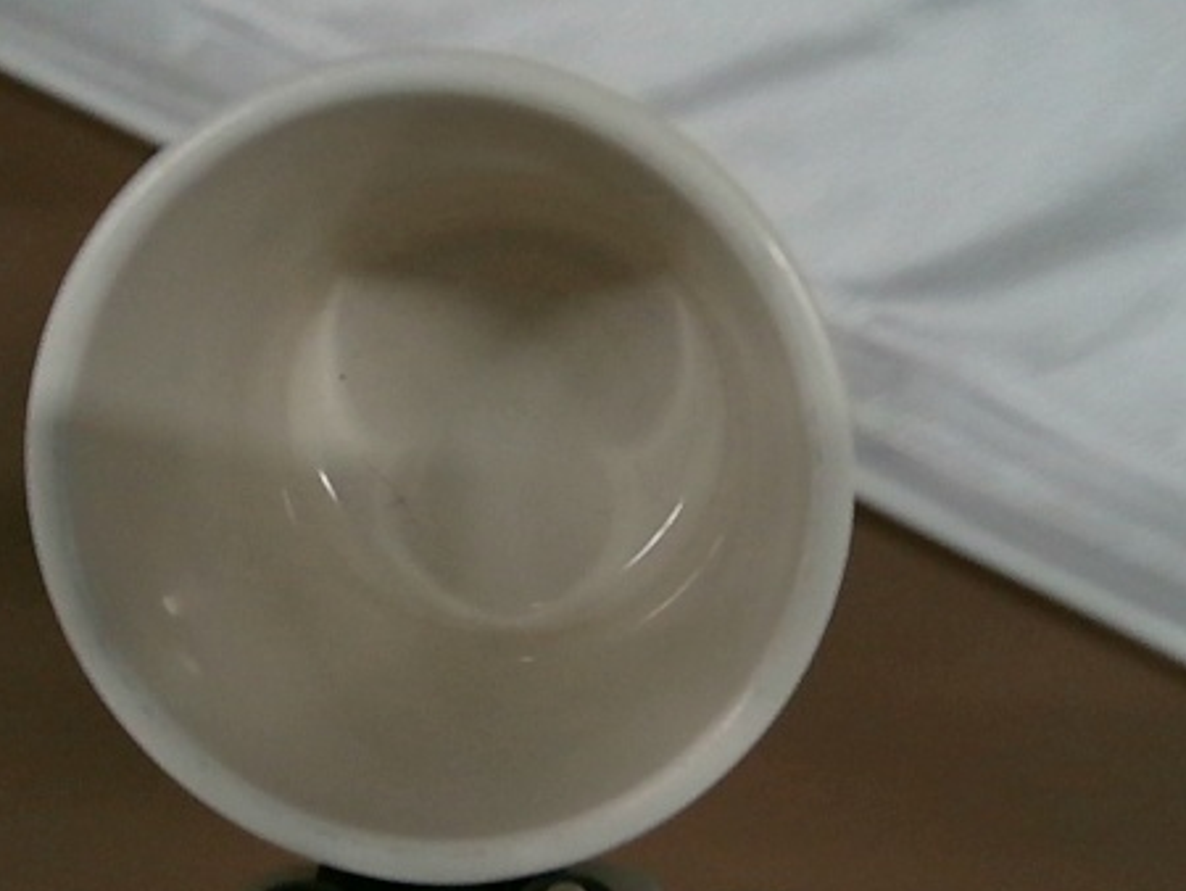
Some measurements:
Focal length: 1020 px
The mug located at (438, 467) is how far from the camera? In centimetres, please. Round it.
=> Approximately 20 centimetres.
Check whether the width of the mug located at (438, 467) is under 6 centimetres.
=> No.
